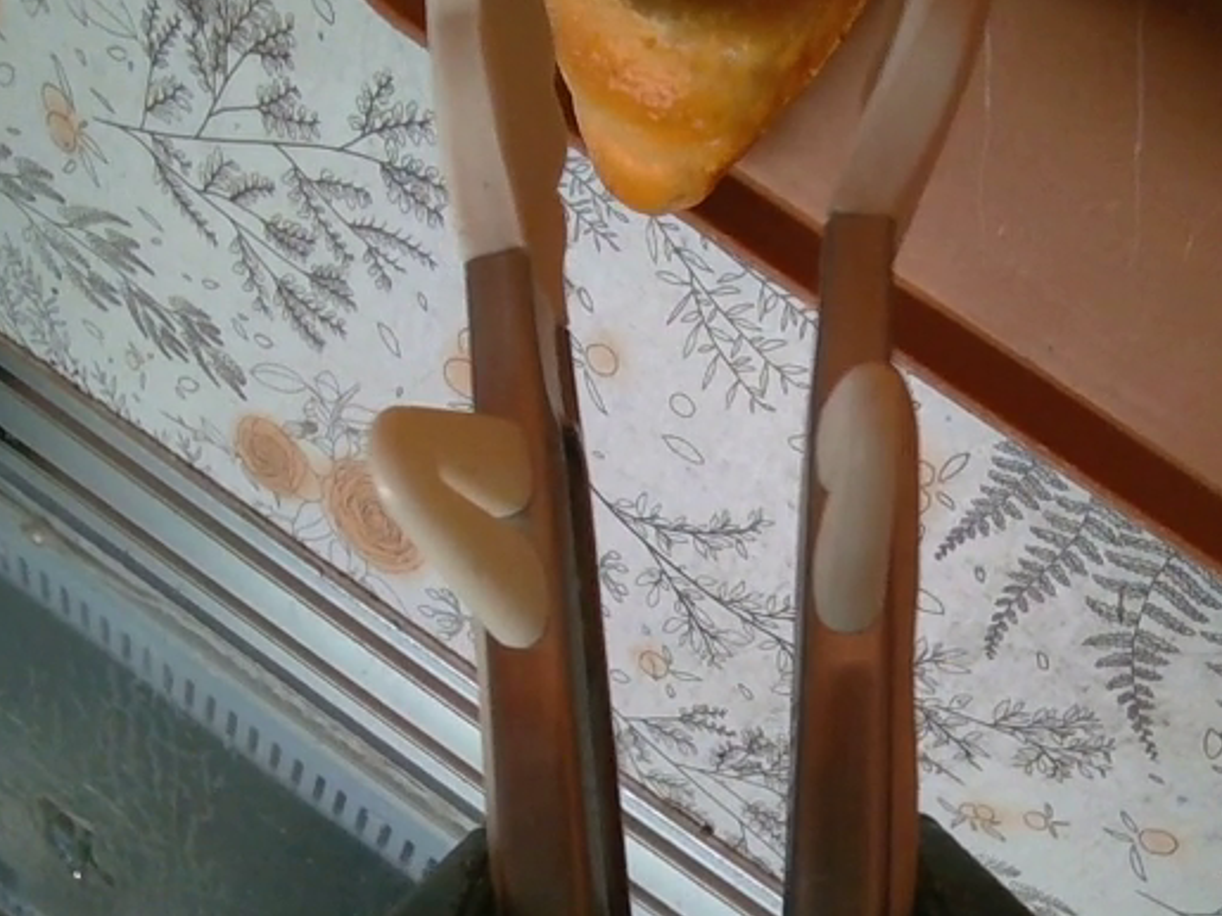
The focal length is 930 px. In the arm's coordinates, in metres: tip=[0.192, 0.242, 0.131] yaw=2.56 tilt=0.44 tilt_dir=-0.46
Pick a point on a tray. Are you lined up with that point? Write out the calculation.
Tray: pixel (1199, 262)
Where the gripper would land: (699, 863)
Offset right in the picture ≈ 0.039 m
Offset up in the picture ≈ 0.040 m
Picture right, in the arm's axes = (cos(yaw), sin(yaw)) = (cos(2.56), sin(2.56)) = (-0.836, 0.549)
Picture up, in the arm's axes = (-sin(yaw), cos(yaw)) = (-0.549, -0.836)
Move = offset right × picture right + offset up × picture up = 0.039 × (-0.836, 0.549) + 0.040 × (-0.549, -0.836) = (-0.055, -0.012) m
Goal = tip + move = (0.192, 0.242) + (-0.055, -0.012) = (0.137, 0.230) m
Length of the move = √((-0.055)² + (-0.012)²) = 0.056 m
Lined up (within 0.02 m)? 0.056 ≥ 0.02, so no
